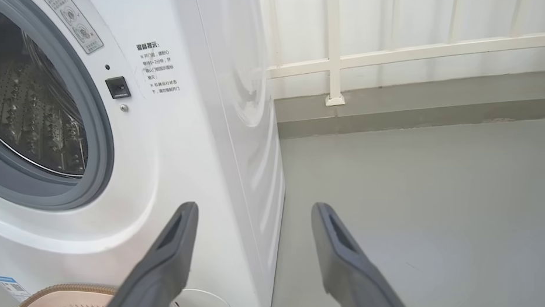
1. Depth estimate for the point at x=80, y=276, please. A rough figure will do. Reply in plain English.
The camera is separated from the point at x=80, y=276 by 45 cm.
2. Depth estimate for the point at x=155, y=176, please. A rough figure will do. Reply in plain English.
The camera is separated from the point at x=155, y=176 by 32 cm.
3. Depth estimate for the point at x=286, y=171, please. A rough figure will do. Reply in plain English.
The camera is separated from the point at x=286, y=171 by 90 cm.
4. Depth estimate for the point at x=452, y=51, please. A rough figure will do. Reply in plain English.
The camera is separated from the point at x=452, y=51 by 95 cm.
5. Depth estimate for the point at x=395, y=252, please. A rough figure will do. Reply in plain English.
The camera is separated from the point at x=395, y=252 by 59 cm.
